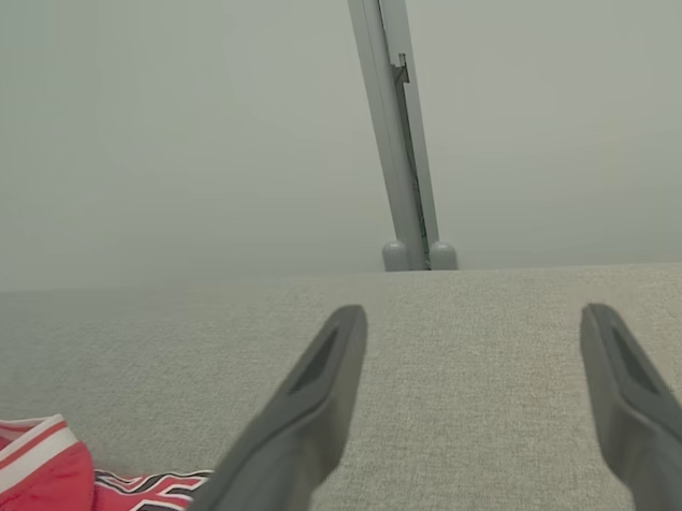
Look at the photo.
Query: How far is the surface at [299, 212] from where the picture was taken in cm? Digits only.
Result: 83.3
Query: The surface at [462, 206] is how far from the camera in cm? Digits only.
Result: 73.4
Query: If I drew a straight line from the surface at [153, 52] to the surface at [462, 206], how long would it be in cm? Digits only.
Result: 46.2
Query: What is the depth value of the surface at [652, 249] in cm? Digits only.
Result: 66.2
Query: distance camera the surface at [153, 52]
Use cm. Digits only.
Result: 78.3
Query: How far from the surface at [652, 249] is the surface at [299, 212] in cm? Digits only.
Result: 51.8
